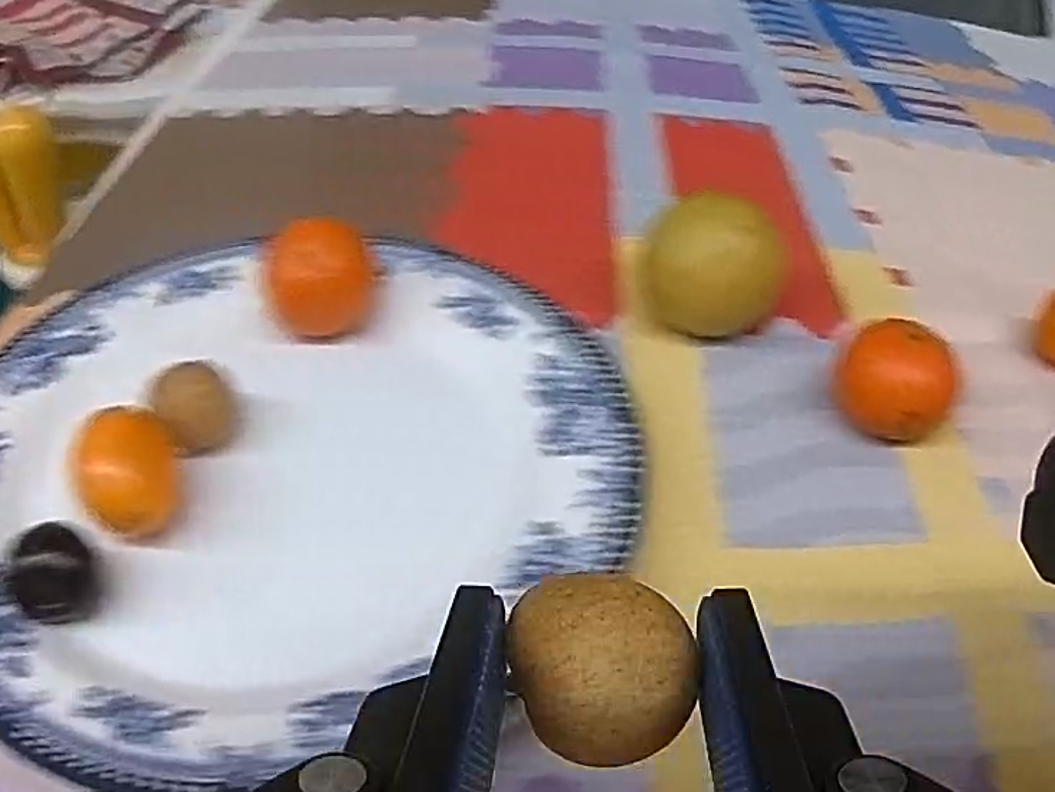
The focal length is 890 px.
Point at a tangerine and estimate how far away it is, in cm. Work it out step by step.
Position in the image: (894, 369)
Edges: (868, 434), (922, 325)
Size in the image = sqrt((922 - 868)^2 + (434 - 325)^2) = 122 px
Physical size ≈ 3.8 cm
Depth = focal length * physical size / size in the image = 890 * 3.8 / 122 = 27.7 cm
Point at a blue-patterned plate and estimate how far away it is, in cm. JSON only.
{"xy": [406, 460], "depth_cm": 24.8}
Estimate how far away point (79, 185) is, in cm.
112.5
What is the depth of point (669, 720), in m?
0.116
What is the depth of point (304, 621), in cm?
20.4
